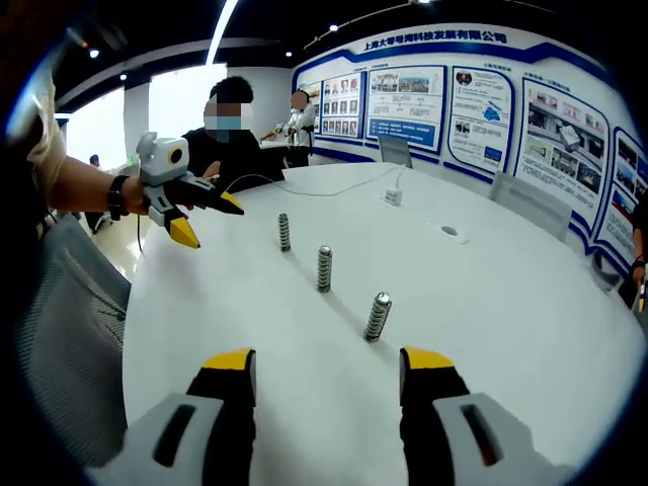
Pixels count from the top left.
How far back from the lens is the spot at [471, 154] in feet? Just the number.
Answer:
5.1
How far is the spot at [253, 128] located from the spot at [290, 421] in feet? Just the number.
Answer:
15.4
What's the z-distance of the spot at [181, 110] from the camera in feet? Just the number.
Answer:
8.7
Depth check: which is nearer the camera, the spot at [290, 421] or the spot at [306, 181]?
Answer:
spot at [290, 421]
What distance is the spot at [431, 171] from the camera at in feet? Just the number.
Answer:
6.6
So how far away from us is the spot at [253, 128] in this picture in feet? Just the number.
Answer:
12.1
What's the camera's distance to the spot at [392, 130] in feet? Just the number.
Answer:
7.3
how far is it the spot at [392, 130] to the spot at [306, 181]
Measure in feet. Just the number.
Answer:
7.1
